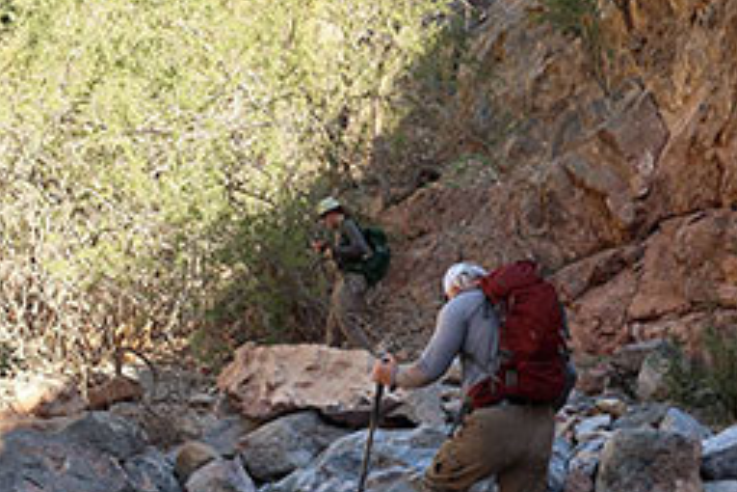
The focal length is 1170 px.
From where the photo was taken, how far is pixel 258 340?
1031cm

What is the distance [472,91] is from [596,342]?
4.58 m

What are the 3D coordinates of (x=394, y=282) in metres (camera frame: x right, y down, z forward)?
(0.27, 0.36, 11.67)

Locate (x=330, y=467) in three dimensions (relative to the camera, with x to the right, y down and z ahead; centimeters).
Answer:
(-19, 114, 608)

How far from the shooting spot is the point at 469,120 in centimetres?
1284

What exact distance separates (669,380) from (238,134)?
177 inches

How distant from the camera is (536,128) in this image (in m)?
11.4

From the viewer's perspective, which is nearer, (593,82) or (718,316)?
(718,316)

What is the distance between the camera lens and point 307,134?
12.0m

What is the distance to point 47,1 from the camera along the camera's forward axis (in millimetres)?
6682

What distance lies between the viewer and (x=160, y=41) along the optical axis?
8.43m

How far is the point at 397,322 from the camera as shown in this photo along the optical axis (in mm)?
10947

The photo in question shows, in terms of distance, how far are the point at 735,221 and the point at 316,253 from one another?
13.0 feet

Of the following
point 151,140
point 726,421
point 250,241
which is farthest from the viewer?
point 250,241

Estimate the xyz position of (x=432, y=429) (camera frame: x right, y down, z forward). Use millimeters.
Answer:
(360, 1040, 6621)

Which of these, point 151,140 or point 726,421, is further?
point 151,140

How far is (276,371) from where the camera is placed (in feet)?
25.4

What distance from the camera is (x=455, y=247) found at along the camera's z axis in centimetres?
1134

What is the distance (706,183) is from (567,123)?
2638mm

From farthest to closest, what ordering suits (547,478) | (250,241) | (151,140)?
1. (250,241)
2. (151,140)
3. (547,478)

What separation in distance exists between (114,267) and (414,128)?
5852 millimetres

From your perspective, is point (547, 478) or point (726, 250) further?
point (726, 250)

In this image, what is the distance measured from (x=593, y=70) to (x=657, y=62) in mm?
1118
